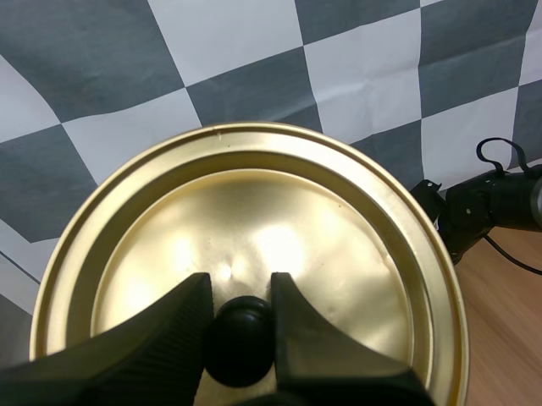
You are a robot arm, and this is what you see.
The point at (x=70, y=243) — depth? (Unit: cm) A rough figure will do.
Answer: 14 centimetres
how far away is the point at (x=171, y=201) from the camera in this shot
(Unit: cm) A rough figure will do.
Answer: 16 centimetres
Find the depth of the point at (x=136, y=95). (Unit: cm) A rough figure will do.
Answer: 41 centimetres
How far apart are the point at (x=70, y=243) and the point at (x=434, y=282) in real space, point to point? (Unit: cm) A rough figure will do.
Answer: 16 centimetres
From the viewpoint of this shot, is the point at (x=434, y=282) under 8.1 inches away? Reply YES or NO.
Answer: YES
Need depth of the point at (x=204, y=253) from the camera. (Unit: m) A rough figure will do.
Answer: 0.15 metres
